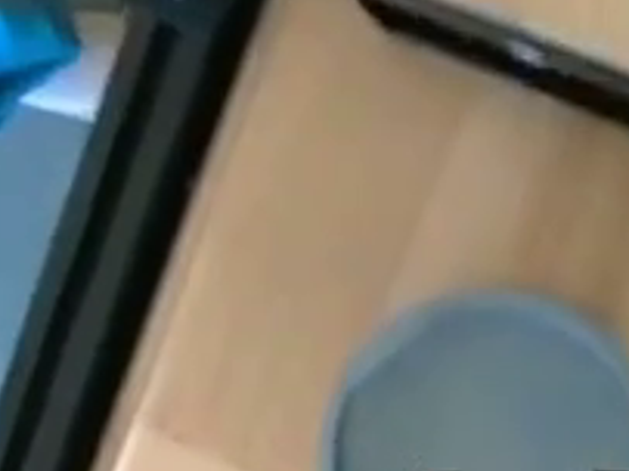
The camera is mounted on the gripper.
How much distance lies between the surface at (618, 330) and the surface at (283, 243), point to point?
A. 0.075 m B. 0.043 m
A
Tell me how far it is between the surface at (435, 162) and the surface at (299, 268).
A. 0.065 m B. 0.038 m
B
How far does the camera sit from the surface at (525, 128)?
A. 0.359 m B. 0.211 m
B
Is the separation between the surface at (283, 243) and the camera under 0.14 m?
A. No B. Yes
A
Determine whether the surface at (299, 268) is positioned at a distance of less than 0.46 m from the camera.
A. Yes B. No
A
The surface at (41, 181) and the surface at (618, 330): which is further from the camera?
A. the surface at (41, 181) B. the surface at (618, 330)
A
If I'm looking through this camera, how far away is the surface at (435, 162)?
A. 0.135 m B. 0.216 m
B
How far is the surface at (277, 100) from me, looking through this camera?
A. 0.152 m B. 0.228 m C. 0.101 m
B
